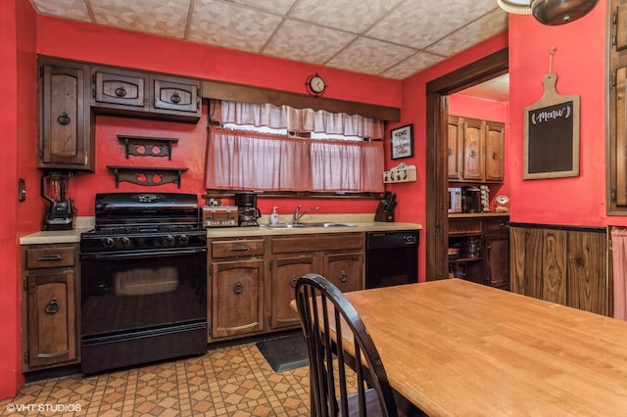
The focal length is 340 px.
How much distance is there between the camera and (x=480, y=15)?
96.0 inches

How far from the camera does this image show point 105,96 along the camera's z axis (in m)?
2.58

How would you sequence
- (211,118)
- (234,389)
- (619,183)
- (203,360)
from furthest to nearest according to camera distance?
(211,118) → (203,360) → (234,389) → (619,183)

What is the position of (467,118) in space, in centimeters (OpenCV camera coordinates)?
(196, -114, 436)

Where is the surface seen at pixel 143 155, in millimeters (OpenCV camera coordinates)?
(-1465, -460, 2955)

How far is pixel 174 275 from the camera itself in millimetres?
2461

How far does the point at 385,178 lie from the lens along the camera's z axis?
3.89m

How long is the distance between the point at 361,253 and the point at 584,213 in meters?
1.66

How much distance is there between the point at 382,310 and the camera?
3.94 feet

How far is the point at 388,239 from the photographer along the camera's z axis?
326 centimetres

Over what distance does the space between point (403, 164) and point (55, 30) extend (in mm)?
3188

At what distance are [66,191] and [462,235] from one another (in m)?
3.94

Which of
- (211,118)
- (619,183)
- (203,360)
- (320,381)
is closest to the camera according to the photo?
(320,381)

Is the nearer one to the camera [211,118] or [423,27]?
[423,27]

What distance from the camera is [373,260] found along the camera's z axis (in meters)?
3.18

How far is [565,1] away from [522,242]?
1.64 m

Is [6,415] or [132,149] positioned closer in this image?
[6,415]

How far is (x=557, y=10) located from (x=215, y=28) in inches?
93.8

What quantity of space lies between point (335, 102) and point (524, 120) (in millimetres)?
1789

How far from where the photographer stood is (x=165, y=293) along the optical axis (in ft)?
8.01

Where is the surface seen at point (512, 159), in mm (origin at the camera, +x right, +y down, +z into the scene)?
(1360, -337, 2338)

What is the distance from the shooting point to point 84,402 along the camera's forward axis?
6.48ft
